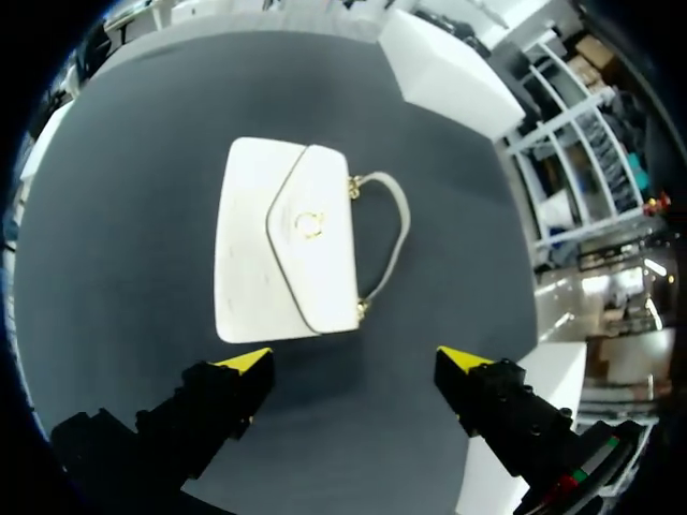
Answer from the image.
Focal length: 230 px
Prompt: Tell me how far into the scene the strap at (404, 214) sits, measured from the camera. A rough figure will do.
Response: 12 in

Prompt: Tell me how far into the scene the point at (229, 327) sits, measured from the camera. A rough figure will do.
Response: 6 in

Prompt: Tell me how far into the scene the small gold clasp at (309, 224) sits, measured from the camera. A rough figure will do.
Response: 8 in

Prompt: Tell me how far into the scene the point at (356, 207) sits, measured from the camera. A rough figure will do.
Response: 12 in

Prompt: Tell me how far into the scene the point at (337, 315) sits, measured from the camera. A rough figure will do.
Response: 8 in

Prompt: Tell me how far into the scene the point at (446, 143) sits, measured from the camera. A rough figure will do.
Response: 16 in

